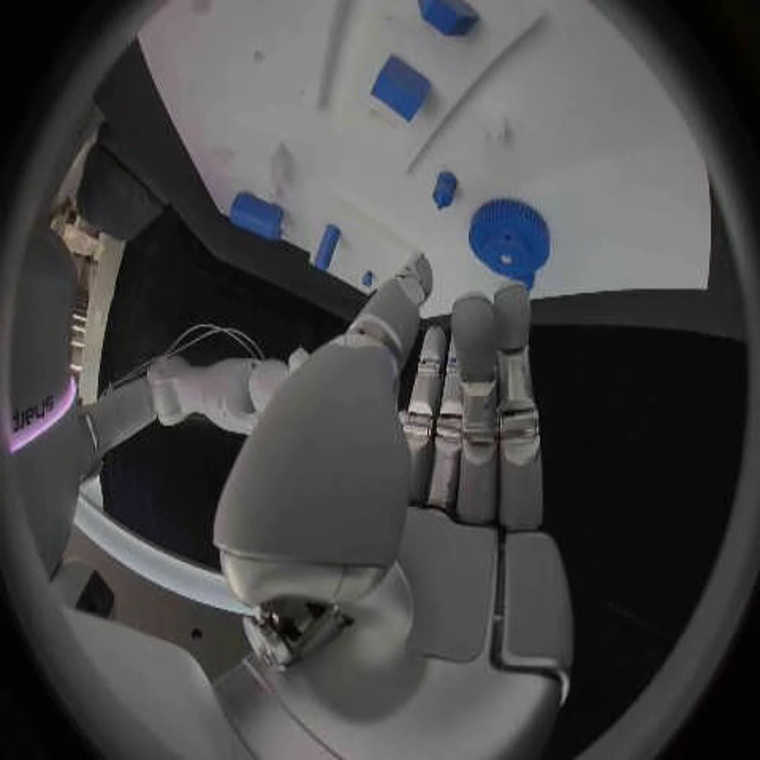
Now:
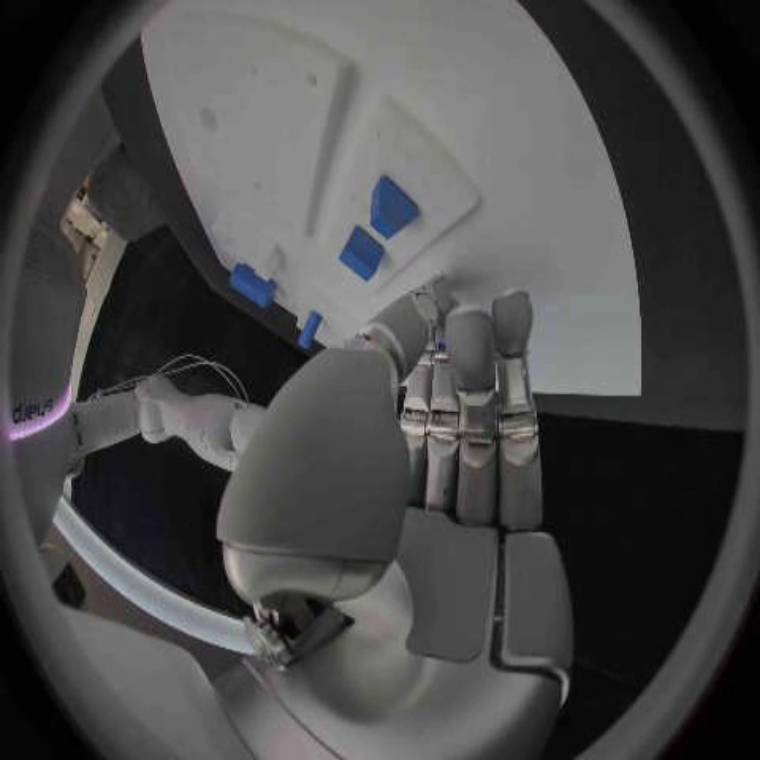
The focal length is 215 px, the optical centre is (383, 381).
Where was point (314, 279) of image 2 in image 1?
[329, 178]
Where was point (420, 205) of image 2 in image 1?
[477, 9]
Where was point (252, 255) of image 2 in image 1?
[253, 176]
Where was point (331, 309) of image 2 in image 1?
[351, 217]
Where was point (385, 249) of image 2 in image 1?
[431, 82]
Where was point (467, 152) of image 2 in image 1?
out of view
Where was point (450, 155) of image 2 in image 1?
out of view
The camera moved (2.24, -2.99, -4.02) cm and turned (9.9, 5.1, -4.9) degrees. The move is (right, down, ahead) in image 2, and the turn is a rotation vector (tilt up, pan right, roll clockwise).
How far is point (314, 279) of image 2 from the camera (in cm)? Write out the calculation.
Same point in image 1: (329, 178)
Lens distortion: too large to triangulate
Depth ≈ 20.4 cm
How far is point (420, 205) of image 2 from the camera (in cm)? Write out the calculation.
Same point in image 1: (477, 9)
Lens distortion: too large to triangulate
Depth ≈ 8.5 cm
